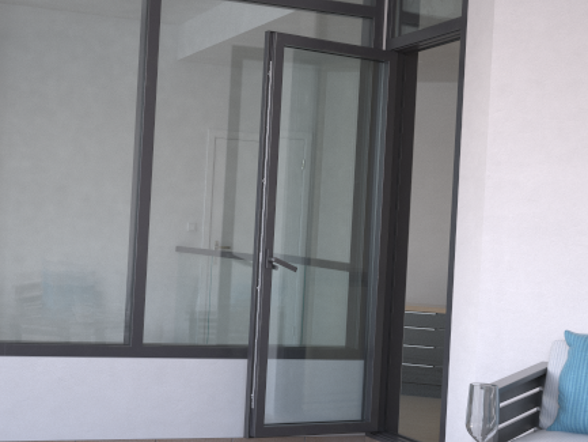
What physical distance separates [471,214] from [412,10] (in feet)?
4.36

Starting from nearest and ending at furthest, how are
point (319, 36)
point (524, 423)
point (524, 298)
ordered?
1. point (524, 423)
2. point (524, 298)
3. point (319, 36)

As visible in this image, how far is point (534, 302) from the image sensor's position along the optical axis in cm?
529

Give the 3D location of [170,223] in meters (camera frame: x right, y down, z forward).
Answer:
(-0.62, 0.01, 6.13)

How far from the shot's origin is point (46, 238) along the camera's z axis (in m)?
5.91

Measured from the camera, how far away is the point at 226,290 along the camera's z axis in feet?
20.5

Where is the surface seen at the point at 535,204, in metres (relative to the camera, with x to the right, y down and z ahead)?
(1.07, -0.07, 5.30)

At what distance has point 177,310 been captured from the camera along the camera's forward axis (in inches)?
242

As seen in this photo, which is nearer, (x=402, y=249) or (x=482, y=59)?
(x=482, y=59)

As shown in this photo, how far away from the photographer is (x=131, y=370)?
600cm

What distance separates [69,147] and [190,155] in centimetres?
61

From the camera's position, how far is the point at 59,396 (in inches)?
231

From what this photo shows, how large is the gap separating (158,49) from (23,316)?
4.82ft

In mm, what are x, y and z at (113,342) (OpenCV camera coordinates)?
(-894, 601, 6029)

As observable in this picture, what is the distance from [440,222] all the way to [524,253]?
5210 millimetres

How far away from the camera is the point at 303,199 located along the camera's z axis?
6.12 m

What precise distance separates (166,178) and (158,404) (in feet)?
3.71

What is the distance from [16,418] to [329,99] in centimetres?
220

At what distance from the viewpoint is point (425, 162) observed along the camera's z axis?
10.6 meters

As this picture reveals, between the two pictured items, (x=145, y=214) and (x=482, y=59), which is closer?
(x=482, y=59)

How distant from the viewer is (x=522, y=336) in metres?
5.31

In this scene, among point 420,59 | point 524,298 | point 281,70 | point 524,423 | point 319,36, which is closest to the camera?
point 524,423

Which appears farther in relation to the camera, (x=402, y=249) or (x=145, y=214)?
(x=402, y=249)
